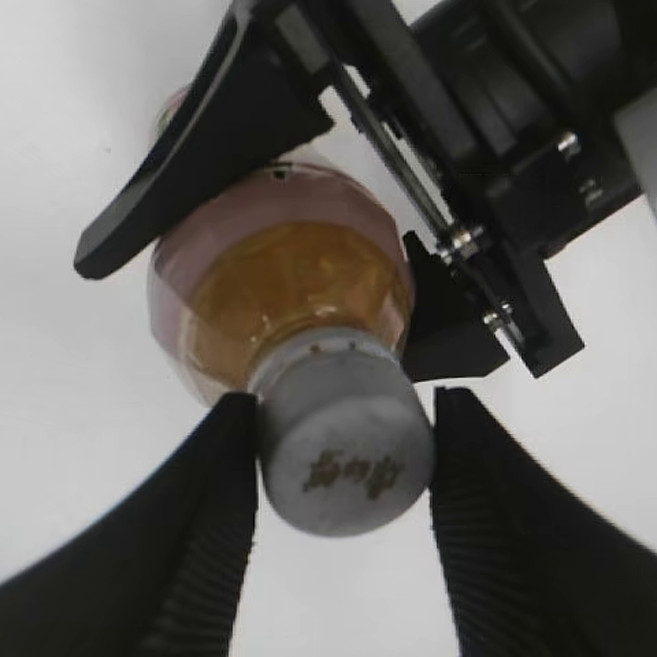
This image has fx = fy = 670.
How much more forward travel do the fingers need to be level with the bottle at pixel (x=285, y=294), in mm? 21 millimeters forward.
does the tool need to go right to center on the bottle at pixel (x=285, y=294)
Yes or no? No
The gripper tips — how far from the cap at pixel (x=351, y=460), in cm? Estimated at 1.5 centimeters.
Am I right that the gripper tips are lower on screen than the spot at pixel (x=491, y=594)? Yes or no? No.
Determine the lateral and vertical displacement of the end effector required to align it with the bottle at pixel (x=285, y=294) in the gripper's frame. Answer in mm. The gripper should go 12 millimeters left and 20 millimeters up.
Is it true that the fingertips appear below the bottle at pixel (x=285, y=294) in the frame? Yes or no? Yes.
